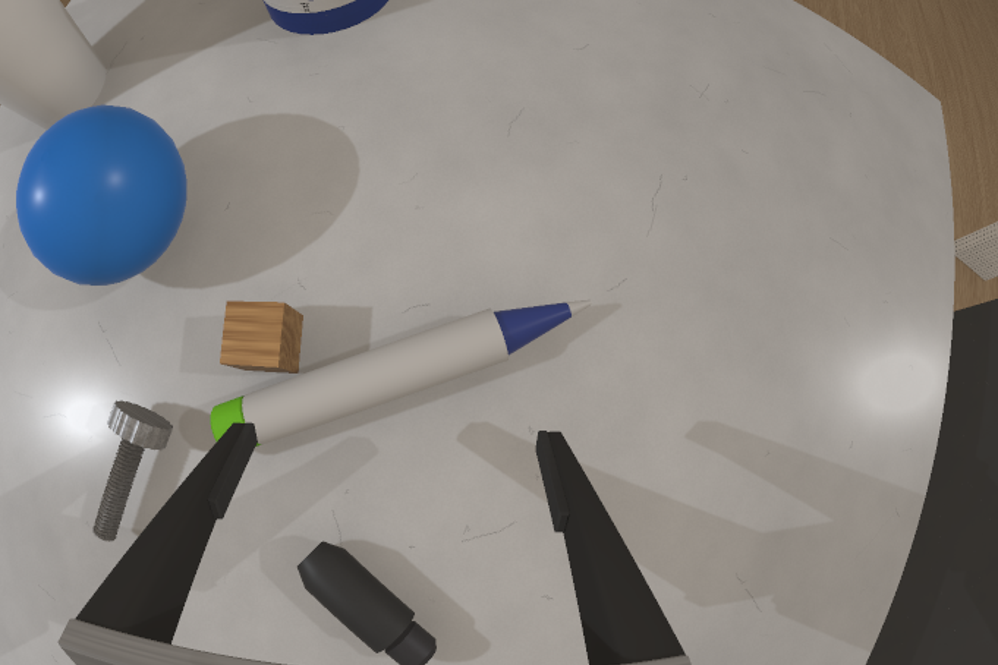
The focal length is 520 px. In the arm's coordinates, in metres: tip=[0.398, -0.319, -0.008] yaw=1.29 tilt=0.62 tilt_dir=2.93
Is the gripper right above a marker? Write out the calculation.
Marker: at (390, 371)
Where the gripper would land, going straight down: (410, 433)
Gap right in the picture ≈ -0.006 m
Gap up in the picture ≈ 0.019 m
Picture right, in the arm's axes = (cos(yaw), sin(yaw)) = (cos(1.29), sin(1.29)) = (0.277, 0.961)
Picture up, in the arm's axes = (-sin(yaw), cos(yaw)) = (-0.961, 0.277)
Move = gap right × picture right + gap up × picture up = -0.006 × (0.277, 0.961) + 0.019 × (-0.961, 0.277) = (-0.020, -0.001) m
New position = tip + move = (0.398, -0.319) + (-0.020, -0.001) = (0.378, -0.320) m
Distance to move = √((-0.020)² + (-0.001)²) = 0.02002 m
Lined up (within 0.02 m)? 0.02002 ≥ 0.02, so no
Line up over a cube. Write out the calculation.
Cube: at (261, 337)
Where the gripper would land, going straight down: (410, 433)
Gap right in the picture ≈ -0.047 m
Gap up in the picture ≈ 0.029 m
Picture right, in the arm's axes = (cos(yaw), sin(yaw)) = (cos(1.29), sin(1.29)) = (0.277, 0.961)
Picture up, in the arm's axes = (-sin(yaw), cos(yaw)) = (-0.961, 0.277)
Move = gap right × picture right + gap up × picture up = -0.047 × (0.277, 0.961) + 0.029 × (-0.961, 0.277) = (-0.041, -0.037) m
New position = tip + move = (0.398, -0.319) + (-0.041, -0.037) = (0.357, -0.356) m
Distance to move = √((-0.041)² + (-0.037)²) = 0.055 m
Lined up before the move (within 0.02 m)? 0.055 ≥ 0.02, so no
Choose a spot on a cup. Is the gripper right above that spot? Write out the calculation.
Cup: at (10, 53)
Where the gripper would land, going straight down: (410, 433)
Gap right in the picture ≈ -0.169 m
Gap up in the picture ≈ 0.143 m
Picture right, in the arm's axes = (cos(yaw), sin(yaw)) = (cos(1.29), sin(1.29)) = (0.277, 0.961)
Picture up, in the arm's axes = (-sin(yaw), cos(yaw)) = (-0.961, 0.277)
Move = gap right × picture right + gap up × picture up = -0.169 × (0.277, 0.961) + 0.143 × (-0.961, 0.277) = (-0.184, -0.123) m
New position = tip + move = (0.398, -0.319) + (-0.184, -0.123) = (0.214, -0.442) m
Distance to move = √((-0.184)² + (-0.123)²) = 0.221 m
Lined up (within 0.02 m)? 0.221 ≥ 0.02, so no
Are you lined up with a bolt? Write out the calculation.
Bolt: at (122, 475)
Where the gripper would land, going straight down: (410, 433)
Gap right in the picture ≈ -0.104 m
Gap up in the picture ≈ -0.021 m
Picture right, in the arm's axes = (cos(yaw), sin(yaw)) = (cos(1.29), sin(1.29)) = (0.277, 0.961)
Picture up, in the arm's axes = (-sin(yaw), cos(yaw)) = (-0.961, 0.277)
Move = gap right × picture right + gap up × picture up = -0.104 × (0.277, 0.961) + (-0.021) × (-0.961, 0.277) = (-0.009, -0.106) m
New position = tip + move = (0.398, -0.319) + (-0.009, -0.106) = (0.389, -0.425) m
Distance to move = √((-0.009)² + (-0.106)²) = 0.106 m
Lined up (within 0.02 m)? 0.106 ≥ 0.02, so no
